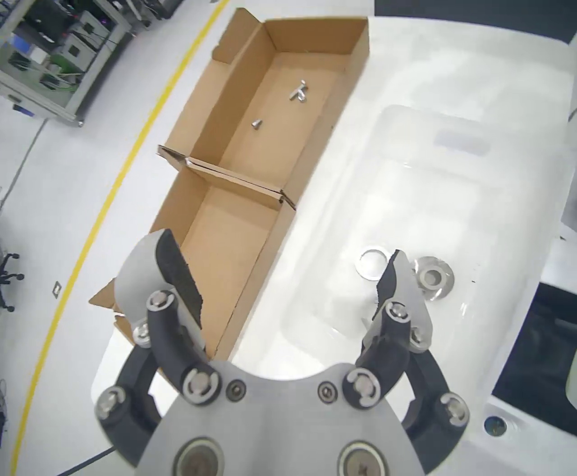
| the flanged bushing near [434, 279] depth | 0.9 ft |
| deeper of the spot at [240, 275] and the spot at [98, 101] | The spot at [98, 101] |
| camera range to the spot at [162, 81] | 5.9 ft |
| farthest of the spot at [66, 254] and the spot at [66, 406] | The spot at [66, 254] |
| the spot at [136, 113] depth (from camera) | 6.0 ft |
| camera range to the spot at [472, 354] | 0.8 ft |
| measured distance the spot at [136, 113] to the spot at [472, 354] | 8.2 ft |
